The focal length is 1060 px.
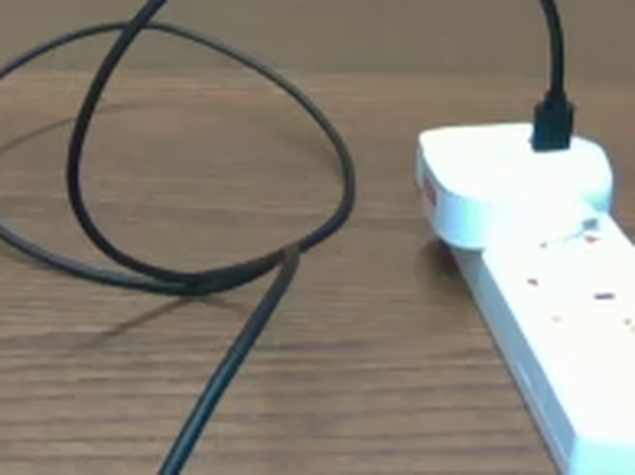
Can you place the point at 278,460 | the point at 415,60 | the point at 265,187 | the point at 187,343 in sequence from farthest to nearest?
the point at 415,60 > the point at 265,187 > the point at 187,343 > the point at 278,460

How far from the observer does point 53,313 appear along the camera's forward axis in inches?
16.43

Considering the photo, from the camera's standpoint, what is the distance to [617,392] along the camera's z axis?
36.3 centimetres

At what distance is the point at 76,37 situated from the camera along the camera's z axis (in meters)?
0.601

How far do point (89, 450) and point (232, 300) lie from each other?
9.8cm

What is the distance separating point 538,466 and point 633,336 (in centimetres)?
5.7

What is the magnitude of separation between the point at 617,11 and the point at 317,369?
0.335 metres

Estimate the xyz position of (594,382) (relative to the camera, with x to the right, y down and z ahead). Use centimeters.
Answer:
(8.7, 4.5, 36.7)

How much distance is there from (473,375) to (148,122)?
0.789 ft

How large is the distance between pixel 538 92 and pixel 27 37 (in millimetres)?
299

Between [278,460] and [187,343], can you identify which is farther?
[187,343]

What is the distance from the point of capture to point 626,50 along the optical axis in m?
0.643

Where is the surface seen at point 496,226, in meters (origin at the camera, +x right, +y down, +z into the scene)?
(0.066, -0.006, 0.422)

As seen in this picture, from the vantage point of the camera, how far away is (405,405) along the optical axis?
0.388 m

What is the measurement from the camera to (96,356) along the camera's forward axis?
396mm

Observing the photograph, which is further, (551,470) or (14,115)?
(14,115)

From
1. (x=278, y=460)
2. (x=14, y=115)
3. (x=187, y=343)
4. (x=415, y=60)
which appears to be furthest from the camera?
(x=415, y=60)

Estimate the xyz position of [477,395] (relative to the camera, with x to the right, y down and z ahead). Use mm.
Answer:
(54, 54, 397)

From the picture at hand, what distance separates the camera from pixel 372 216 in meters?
0.493

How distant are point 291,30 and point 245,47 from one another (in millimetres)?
29

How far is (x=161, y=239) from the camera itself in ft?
1.529

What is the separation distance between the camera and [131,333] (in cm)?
40.9

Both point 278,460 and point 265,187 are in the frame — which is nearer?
point 278,460
